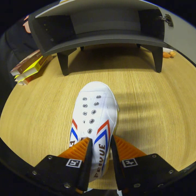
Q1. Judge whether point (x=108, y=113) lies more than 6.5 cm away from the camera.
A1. Yep.

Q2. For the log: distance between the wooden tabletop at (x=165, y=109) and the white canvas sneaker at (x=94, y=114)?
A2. 16.9 cm.

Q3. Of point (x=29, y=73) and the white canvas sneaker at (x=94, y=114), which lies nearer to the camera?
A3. The white canvas sneaker at (x=94, y=114).

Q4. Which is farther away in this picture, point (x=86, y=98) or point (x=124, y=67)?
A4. Point (x=124, y=67).

